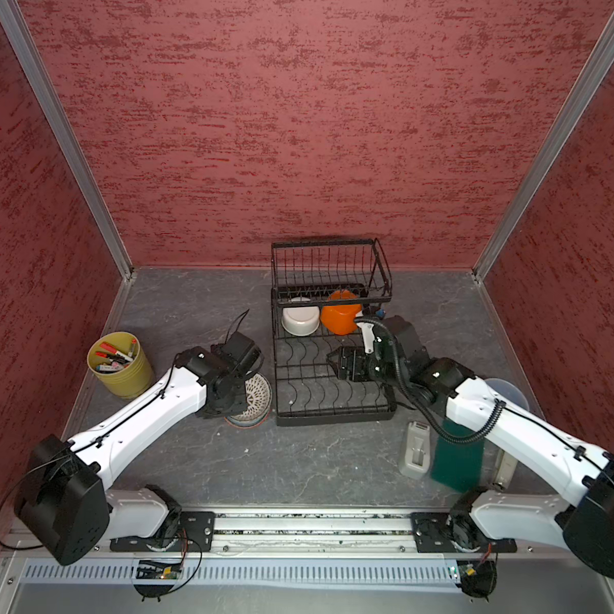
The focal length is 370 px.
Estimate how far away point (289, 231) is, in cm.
114.6
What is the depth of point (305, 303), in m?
0.83
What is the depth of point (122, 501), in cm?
53.3
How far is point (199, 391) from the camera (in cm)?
53.9
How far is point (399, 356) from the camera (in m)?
0.60
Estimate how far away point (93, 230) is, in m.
1.08
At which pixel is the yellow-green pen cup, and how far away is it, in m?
(117, 359), 0.904 m
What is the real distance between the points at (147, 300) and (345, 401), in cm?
67.6
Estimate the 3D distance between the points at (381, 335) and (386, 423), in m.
0.39
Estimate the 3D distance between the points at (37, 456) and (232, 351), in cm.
30.8
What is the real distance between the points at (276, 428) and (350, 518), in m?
0.25
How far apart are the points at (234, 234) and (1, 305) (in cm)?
63.0
